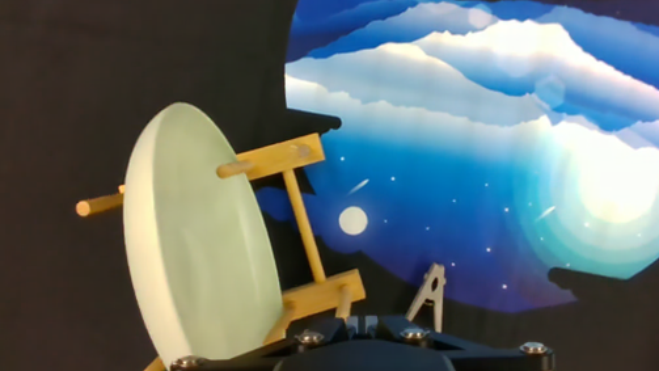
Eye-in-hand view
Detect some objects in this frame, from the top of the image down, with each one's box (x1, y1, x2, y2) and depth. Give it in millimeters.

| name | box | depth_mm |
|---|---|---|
| pale green plate | [123, 104, 283, 367] | 379 |
| wooden clothespin | [406, 264, 445, 333] | 458 |

